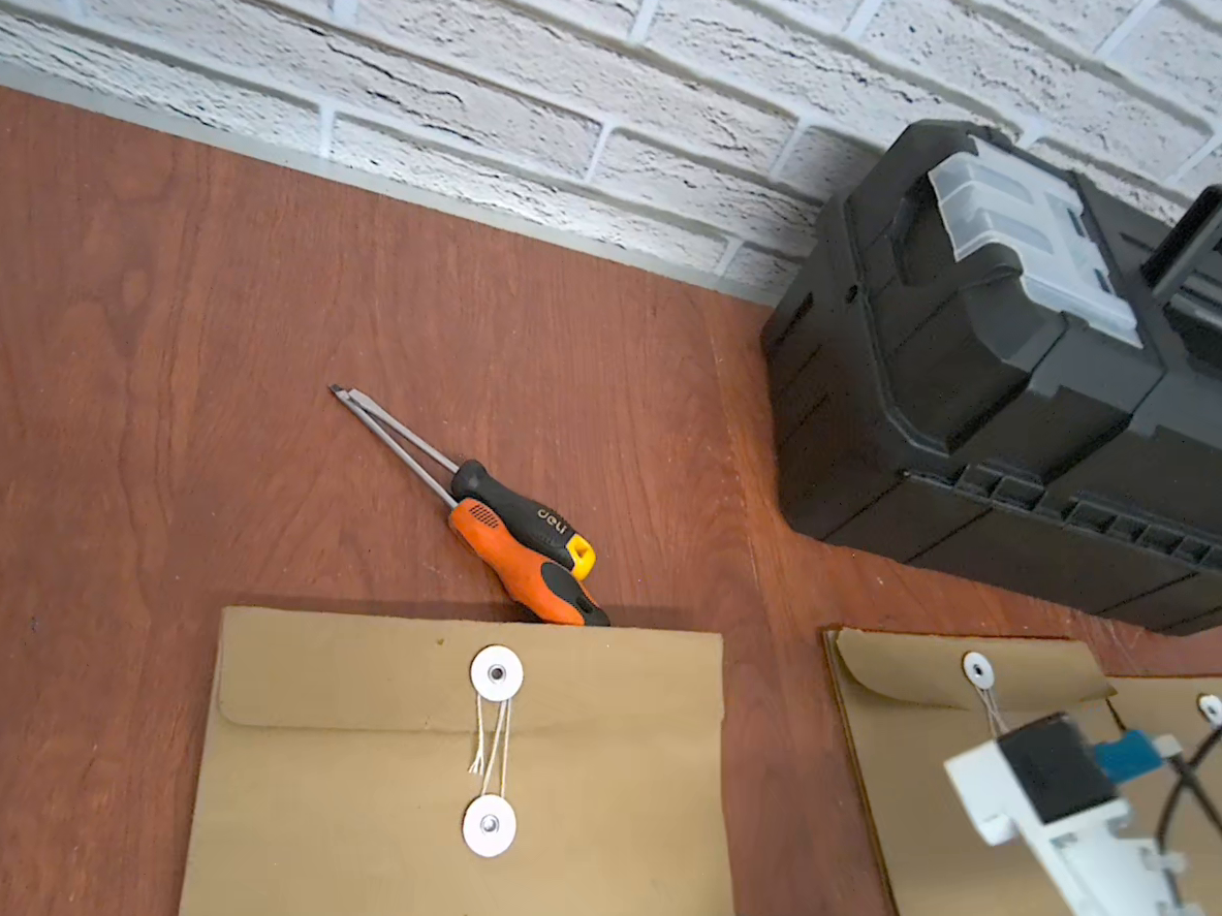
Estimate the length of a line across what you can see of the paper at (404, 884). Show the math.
True span: about 24.1 cm
Endpoints: (185, 883), (730, 887)
Span in the image = sqrt((730 - 185)^2 + (887 - 883)^2) = 545 px
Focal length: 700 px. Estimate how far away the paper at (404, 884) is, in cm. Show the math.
Depth = focal length * true span / span in the image = 700 * 24.1 / 545 = 31.0 cm
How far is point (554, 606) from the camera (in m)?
0.352
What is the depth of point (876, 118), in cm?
50.0
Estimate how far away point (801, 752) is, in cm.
39.4
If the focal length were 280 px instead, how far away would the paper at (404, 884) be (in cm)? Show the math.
Depth = focal length * true span / span in the image = 280 * 24.1 / 545 = 12.4 cm
